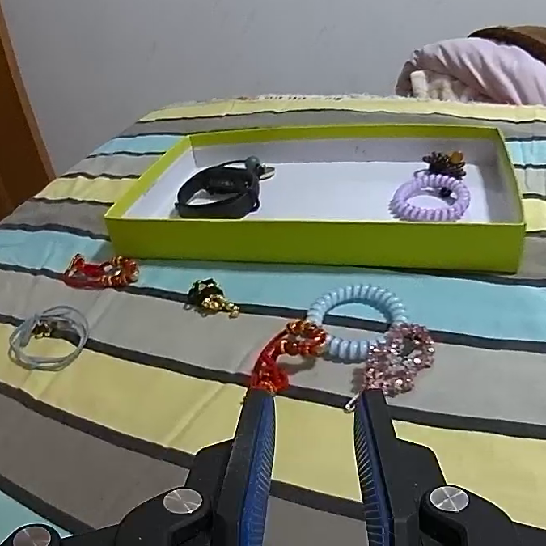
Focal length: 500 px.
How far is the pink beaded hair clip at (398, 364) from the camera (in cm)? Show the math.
Physical size ≈ 2.7 cm
Edges: (375, 344), (415, 379)
Apparent size = √((415 - 375)² + (379 - 344)²) = 53 px
Distance from the camera = focal length × physical size / apparent size = 500 × 2.7 / 53 = 25.5 cm
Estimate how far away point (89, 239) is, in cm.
37.6
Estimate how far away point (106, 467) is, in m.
0.208
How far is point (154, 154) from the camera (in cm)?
49.8
